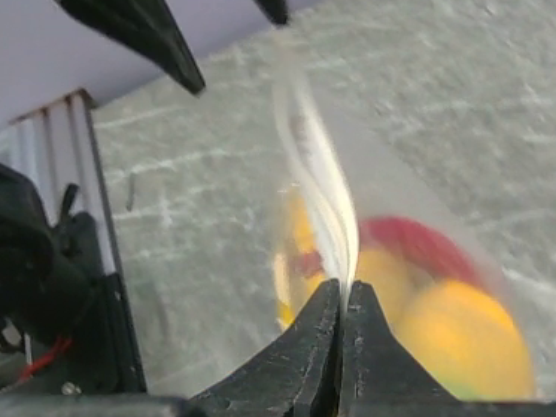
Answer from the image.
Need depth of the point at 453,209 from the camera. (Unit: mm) approximately 463 millimeters
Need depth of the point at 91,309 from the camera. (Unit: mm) approximately 517 millimeters
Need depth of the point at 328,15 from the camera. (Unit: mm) approximately 667 millimeters
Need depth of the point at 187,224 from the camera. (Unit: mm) approximately 554 millimeters
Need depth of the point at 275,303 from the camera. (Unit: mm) approximately 472 millimeters
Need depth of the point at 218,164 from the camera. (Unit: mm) approximately 586 millimeters
